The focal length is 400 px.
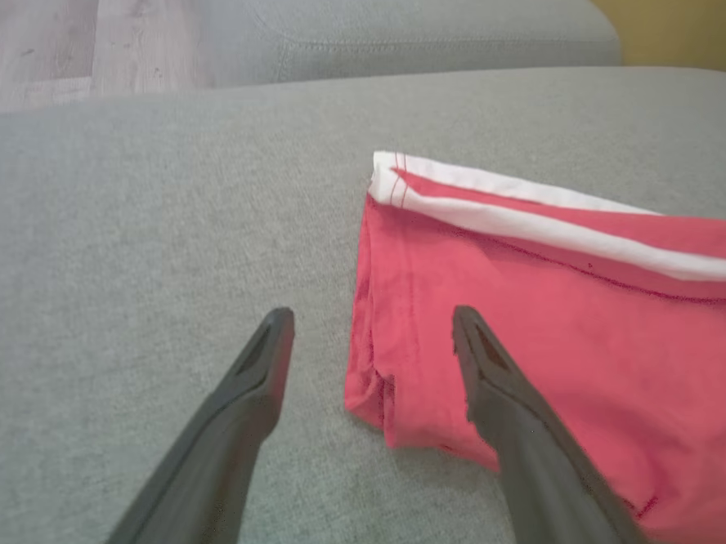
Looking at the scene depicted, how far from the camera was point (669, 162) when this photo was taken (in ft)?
0.908

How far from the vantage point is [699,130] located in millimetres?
320

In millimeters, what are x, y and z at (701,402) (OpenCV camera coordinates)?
(136, 52, 151)

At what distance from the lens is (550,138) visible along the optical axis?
0.275 metres

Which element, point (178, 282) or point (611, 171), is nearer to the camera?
point (178, 282)

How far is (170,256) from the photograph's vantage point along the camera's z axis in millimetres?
181

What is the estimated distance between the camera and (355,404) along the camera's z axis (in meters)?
0.145

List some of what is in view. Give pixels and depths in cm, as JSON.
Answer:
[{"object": "shorts", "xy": [634, 334], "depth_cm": 17.1}]

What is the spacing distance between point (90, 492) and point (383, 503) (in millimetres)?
96

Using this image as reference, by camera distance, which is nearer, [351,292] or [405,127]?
[351,292]

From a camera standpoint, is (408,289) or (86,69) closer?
(408,289)

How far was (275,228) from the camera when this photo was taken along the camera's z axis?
19.7 cm

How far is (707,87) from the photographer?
396 millimetres

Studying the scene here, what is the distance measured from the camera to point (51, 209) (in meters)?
0.194

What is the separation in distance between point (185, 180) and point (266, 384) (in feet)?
0.552

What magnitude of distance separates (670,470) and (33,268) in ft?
0.840

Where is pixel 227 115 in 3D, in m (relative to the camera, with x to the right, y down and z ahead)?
(-0.087, -0.101, 0.261)

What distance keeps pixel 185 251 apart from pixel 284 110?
5.29 inches
